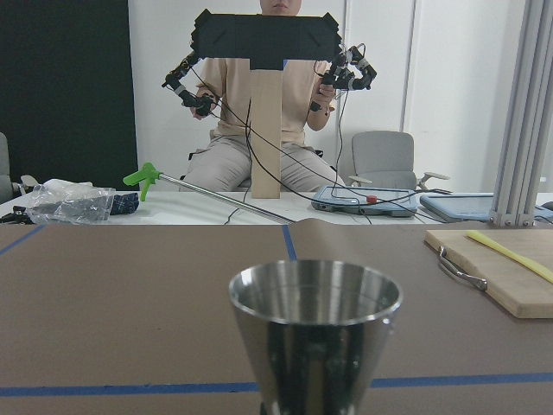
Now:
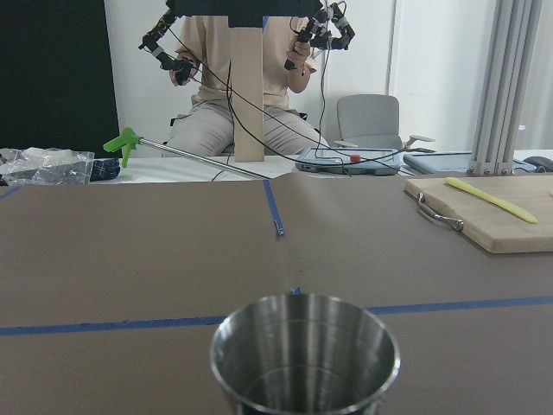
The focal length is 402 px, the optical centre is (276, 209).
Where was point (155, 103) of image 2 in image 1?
[173, 135]
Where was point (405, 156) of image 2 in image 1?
[422, 198]
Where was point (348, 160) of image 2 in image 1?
[365, 201]
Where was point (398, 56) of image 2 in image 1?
[413, 94]
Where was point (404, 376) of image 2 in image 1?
out of view
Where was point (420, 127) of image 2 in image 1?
[434, 164]
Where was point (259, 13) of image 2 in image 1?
[280, 56]
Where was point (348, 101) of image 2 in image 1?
[363, 137]
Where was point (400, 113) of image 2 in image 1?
[415, 150]
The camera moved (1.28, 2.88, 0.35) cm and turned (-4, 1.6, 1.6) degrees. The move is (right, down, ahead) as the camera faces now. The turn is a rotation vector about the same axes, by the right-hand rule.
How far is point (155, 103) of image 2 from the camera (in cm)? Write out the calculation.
In image 1: (173, 135)
Lens distortion: small
With the camera's turn undone = (173, 135) rotated by (4, -1.6, -1.6) degrees = (157, 108)
Parallax in y = 108 - 103 = 5 px, too small to triangulate
Depth by eye: about 239.4 cm
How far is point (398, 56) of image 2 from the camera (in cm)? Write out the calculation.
In image 1: (413, 94)
Lens distortion: small
With the camera's turn undone = (413, 94) rotated by (4, -1.6, -1.6) degrees = (400, 60)
Parallax in y = 60 - 56 = 4 px, too small to triangulate
Depth by eye: about 251.9 cm
